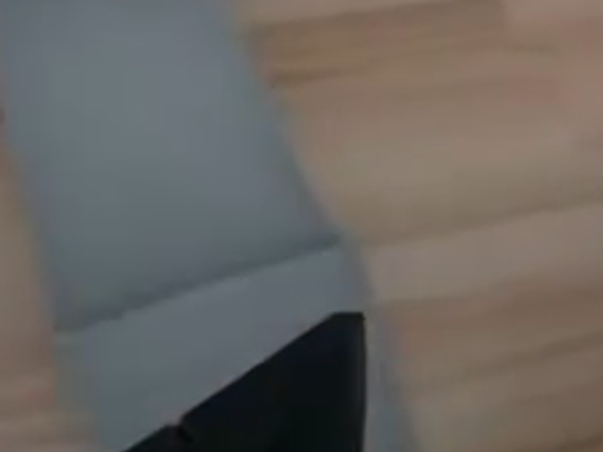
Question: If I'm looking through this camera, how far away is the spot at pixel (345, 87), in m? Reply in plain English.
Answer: It's 0.344 m away.

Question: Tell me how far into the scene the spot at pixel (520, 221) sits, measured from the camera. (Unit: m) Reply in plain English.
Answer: Depth: 0.343 m.

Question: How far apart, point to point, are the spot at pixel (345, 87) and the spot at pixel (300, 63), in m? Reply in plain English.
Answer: About 0.020 m apart.

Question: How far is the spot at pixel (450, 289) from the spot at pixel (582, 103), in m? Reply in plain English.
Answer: 0.097 m

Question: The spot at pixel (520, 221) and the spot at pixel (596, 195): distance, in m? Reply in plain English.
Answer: It comes to 0.035 m.

